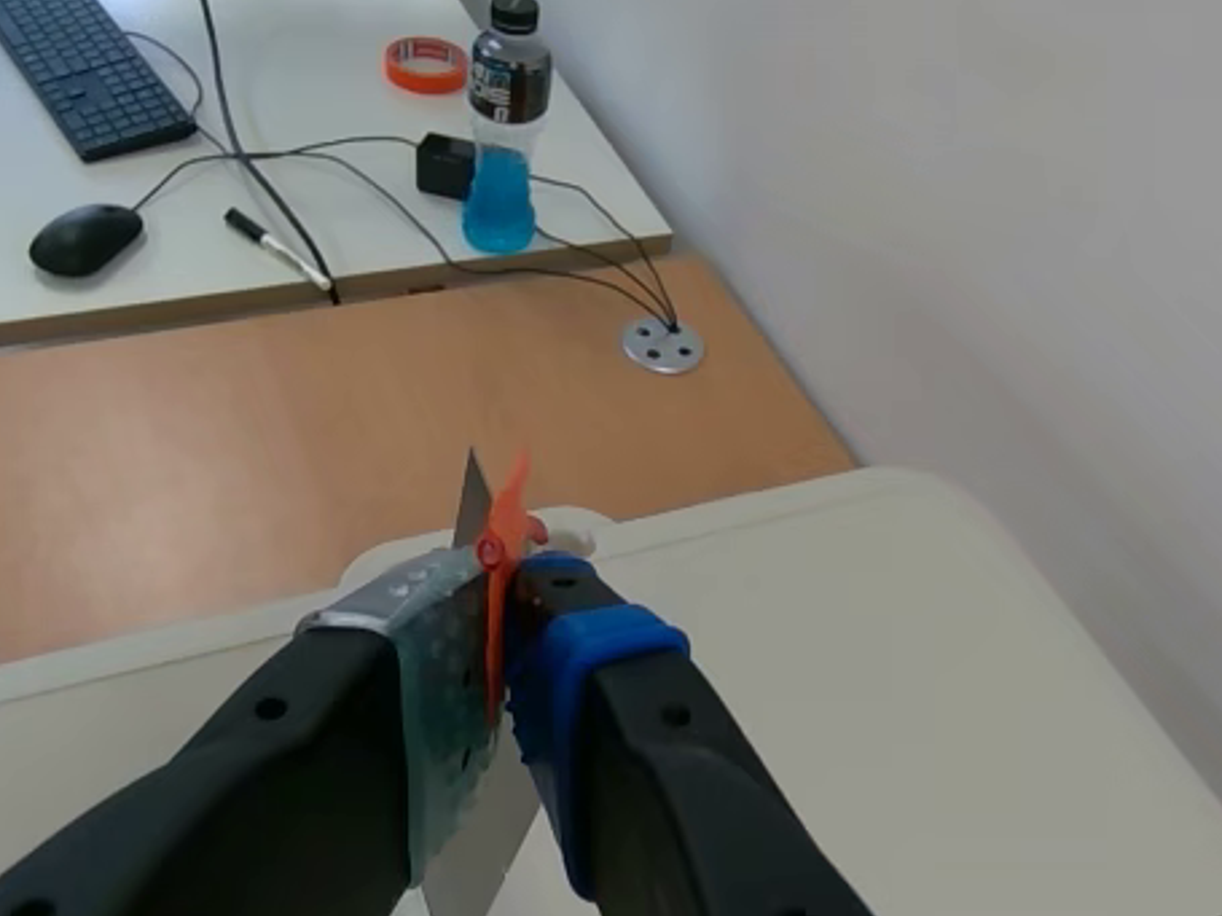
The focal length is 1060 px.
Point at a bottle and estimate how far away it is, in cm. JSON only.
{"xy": [503, 130], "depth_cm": 90.2}
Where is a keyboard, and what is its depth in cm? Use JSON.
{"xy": [89, 55], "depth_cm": 105.9}
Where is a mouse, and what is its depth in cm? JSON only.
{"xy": [84, 243], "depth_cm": 87.9}
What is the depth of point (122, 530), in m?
0.740
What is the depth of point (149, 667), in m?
0.437
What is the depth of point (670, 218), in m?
1.077
